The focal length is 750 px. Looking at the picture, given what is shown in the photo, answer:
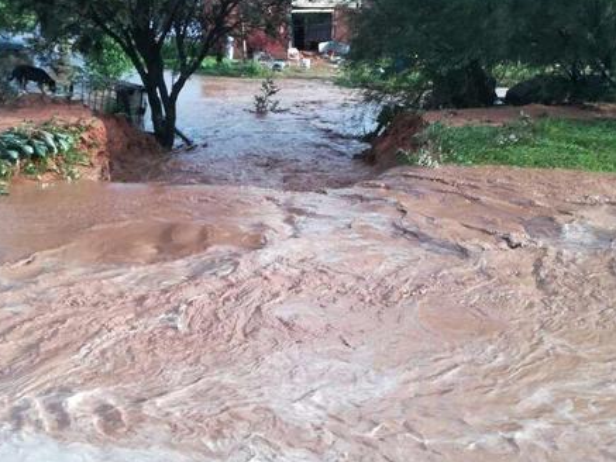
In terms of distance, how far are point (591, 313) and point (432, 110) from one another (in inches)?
386

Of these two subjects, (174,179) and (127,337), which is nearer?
(127,337)

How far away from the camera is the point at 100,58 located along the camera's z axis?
56.7 ft

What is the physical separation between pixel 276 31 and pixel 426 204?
8537 mm

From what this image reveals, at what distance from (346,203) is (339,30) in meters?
10.1

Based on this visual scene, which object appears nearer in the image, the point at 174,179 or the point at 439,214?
the point at 439,214

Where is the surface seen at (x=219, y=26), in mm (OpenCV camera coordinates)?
(-1859, -4291, 15507)

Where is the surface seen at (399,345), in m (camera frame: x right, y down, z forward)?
(0.65, 0.82, 5.39)

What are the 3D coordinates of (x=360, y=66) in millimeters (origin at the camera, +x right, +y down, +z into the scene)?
(1143, -3619, 16497)

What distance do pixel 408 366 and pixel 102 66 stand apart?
1585 cm

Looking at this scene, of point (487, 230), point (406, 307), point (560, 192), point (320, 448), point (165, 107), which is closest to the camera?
point (320, 448)

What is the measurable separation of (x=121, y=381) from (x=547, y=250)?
14.5 feet

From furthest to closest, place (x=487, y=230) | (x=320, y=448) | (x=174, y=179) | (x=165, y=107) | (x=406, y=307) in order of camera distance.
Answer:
(x=165, y=107)
(x=174, y=179)
(x=487, y=230)
(x=406, y=307)
(x=320, y=448)

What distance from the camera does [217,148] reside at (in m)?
16.6

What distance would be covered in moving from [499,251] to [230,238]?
2646 mm

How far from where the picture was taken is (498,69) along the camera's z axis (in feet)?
51.8

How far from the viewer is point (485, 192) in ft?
30.9

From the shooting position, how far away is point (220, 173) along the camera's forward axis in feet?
44.9

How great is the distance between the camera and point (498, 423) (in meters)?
4.40

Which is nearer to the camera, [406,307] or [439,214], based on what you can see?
[406,307]

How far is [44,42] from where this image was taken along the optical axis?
15.6 metres

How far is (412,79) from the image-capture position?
16574 millimetres

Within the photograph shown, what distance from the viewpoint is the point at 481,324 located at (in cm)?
578
